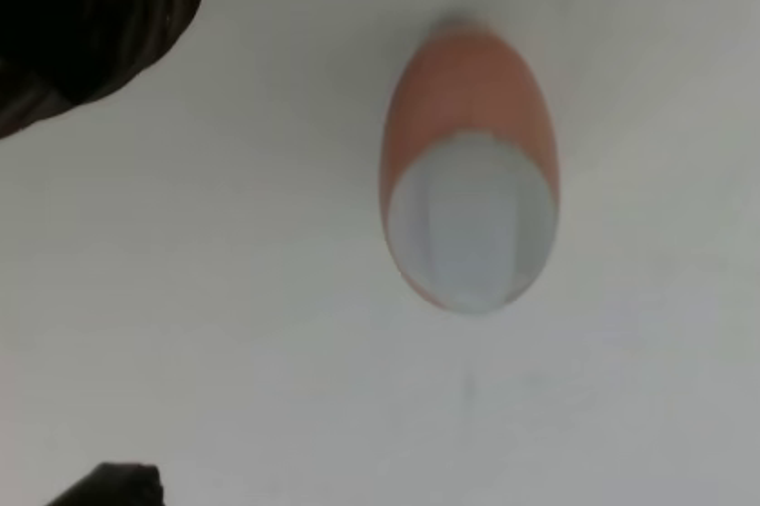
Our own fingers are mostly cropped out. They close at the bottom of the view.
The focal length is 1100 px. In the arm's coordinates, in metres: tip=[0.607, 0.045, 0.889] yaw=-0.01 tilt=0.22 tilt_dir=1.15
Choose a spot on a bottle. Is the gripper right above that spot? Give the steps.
Bottle: at (470, 167)
Going straight down, the gripper lands at: (451, 219)
Error right in the picture ≈ -0.002 m
Error up in the picture ≈ 0.029 m
Picture right, in the arm's axes = (cos(yaw), sin(yaw)) = (cos(-0.01), sin(-0.01)) = (1.000, -0.010)
Picture up, in the arm's axes = (-sin(yaw), cos(yaw)) = (0.010, 1.000)
Move = error right × picture right + error up × picture up = -0.002 × (1.000, -0.010) + 0.029 × (0.010, 1.000) = (-0.002, 0.029) m
Goal = tip + move = (0.607, 0.045) + (-0.002, 0.029) = (0.605, 0.074) m
Length of the move = √((-0.002)² + 0.029²) = 0.029 m
Lined up (within 0.02 m)? 0.029 ≥ 0.02, so no
